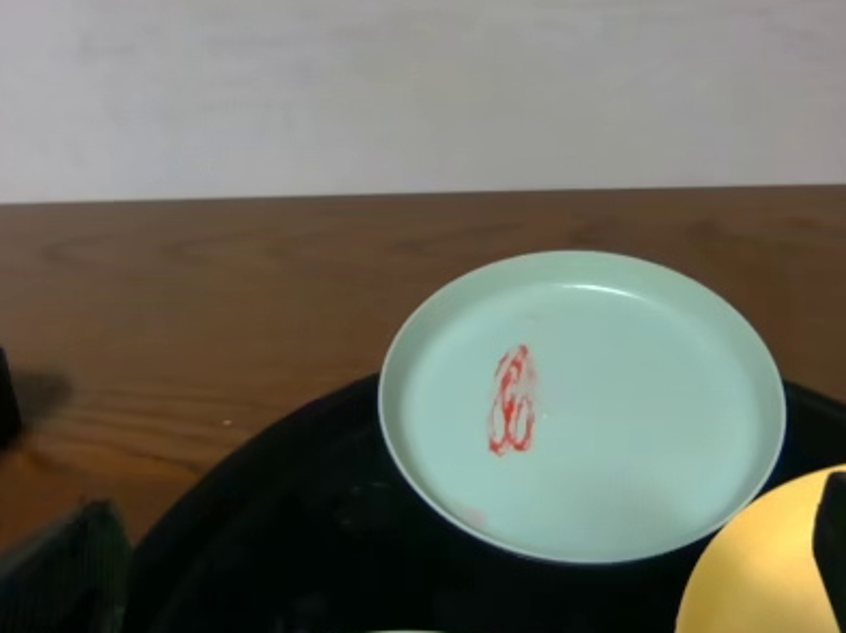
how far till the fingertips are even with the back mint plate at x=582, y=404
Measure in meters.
0.216m
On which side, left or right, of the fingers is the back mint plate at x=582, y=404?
right
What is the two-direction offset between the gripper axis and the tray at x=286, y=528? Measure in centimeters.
7.4cm left / 15.4cm down
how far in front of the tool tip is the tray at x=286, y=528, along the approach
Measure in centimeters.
16.5cm
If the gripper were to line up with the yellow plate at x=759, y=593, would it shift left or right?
right
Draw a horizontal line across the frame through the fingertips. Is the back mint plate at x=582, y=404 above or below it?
above
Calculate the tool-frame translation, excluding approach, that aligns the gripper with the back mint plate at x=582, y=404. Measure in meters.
0.063m right / 0.122m down
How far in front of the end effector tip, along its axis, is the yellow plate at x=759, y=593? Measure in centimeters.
11.2cm
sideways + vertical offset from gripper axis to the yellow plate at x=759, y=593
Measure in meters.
0.111m right / 0.134m down
